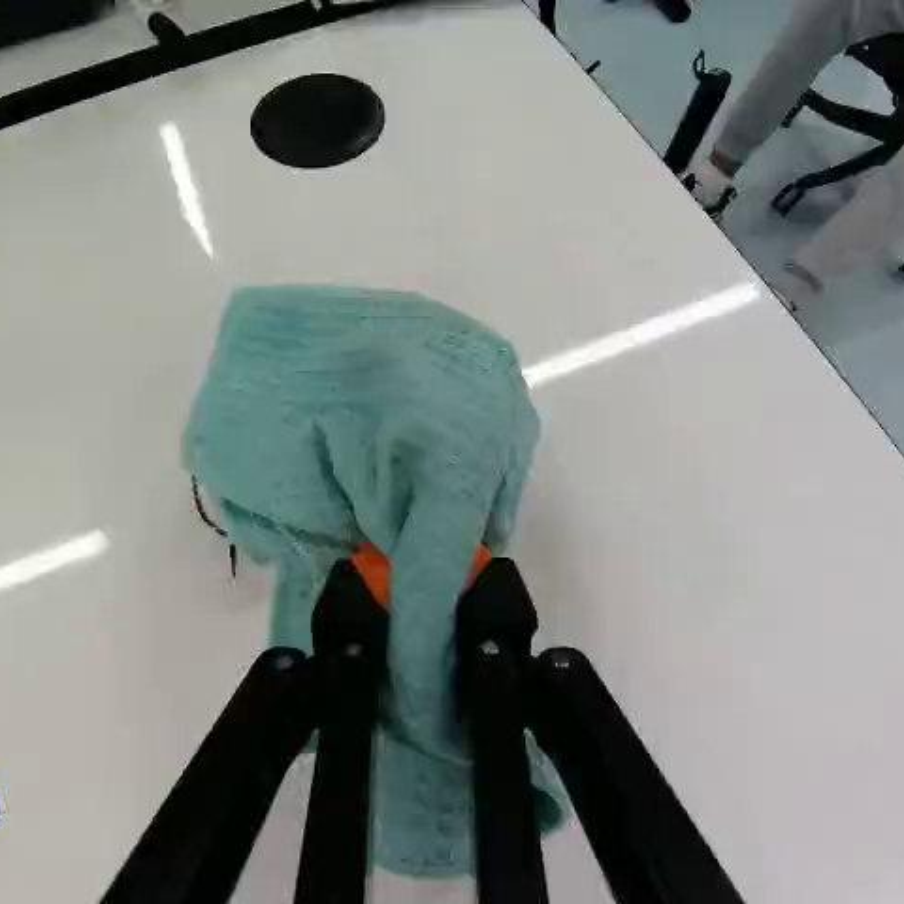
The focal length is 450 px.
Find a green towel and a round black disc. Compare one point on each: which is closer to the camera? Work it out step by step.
Green towel: at (360, 415), depth ≈ 15.2 cm
Round black disc: at (315, 121), depth ≈ 30.0 cm
Depths: 15.2 < 30.0
Closer to the camera: green towel
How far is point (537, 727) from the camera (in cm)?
12.3
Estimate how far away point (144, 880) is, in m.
0.078
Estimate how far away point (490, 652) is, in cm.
12.5
